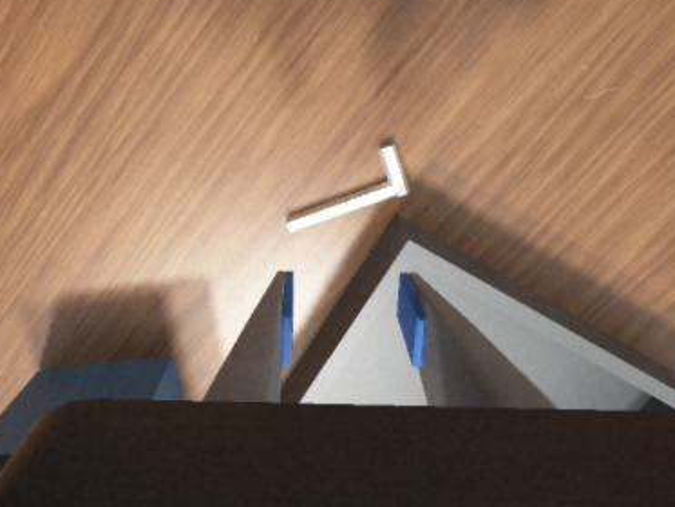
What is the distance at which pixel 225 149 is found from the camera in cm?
20.8

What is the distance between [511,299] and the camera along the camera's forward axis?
19.7 cm

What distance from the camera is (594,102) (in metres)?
0.208

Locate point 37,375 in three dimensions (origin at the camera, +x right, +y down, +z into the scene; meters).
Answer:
(-0.126, 0.051, 0.232)

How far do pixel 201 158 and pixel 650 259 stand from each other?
0.575ft

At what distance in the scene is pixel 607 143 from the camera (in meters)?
0.213

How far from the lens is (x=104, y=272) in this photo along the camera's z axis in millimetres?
223

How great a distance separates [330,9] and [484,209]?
0.092m

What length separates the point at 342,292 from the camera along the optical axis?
229 mm

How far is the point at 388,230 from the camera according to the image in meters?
0.216

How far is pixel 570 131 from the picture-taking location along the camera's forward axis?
211mm

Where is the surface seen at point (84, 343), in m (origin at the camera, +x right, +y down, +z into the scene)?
(-0.106, 0.038, 0.233)

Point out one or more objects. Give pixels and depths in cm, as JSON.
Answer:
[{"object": "hex key", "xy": [359, 198], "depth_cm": 21.1}]
